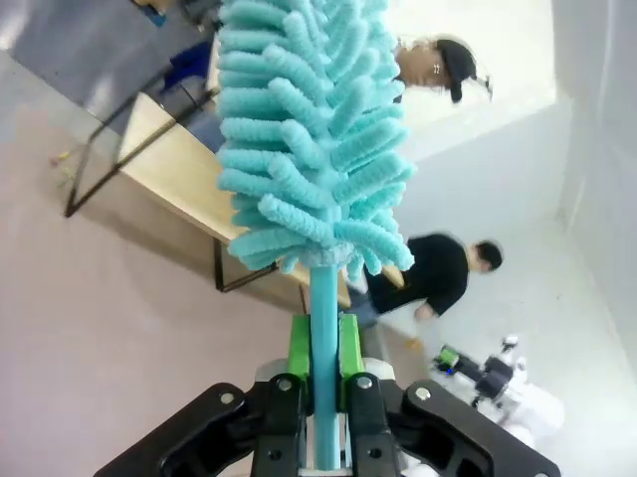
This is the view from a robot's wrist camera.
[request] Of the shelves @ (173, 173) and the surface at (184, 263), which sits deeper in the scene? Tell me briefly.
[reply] The surface at (184, 263), I'd say.
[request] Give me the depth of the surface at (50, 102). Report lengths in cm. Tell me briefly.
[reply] 59.7cm.
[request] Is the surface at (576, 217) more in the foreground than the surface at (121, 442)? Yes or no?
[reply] no
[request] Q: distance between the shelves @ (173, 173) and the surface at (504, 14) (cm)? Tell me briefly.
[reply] About 237.3cm.
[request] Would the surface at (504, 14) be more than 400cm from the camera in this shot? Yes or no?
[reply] no
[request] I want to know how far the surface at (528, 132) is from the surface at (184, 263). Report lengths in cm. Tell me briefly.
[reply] Roughly 298.7cm in a straight line.
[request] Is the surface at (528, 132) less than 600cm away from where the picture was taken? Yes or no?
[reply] yes
